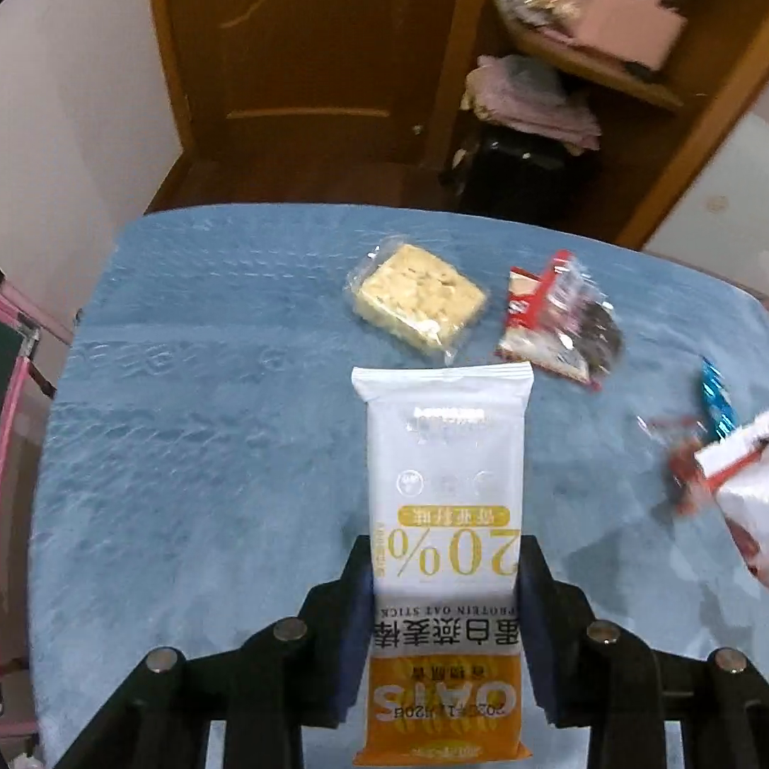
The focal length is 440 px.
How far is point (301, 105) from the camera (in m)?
0.996
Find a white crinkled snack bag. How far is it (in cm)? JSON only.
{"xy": [443, 431], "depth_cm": 11.4}
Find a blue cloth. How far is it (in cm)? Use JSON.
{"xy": [204, 482], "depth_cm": 24.0}
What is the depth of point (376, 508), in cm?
10.9
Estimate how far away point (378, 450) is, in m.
0.112
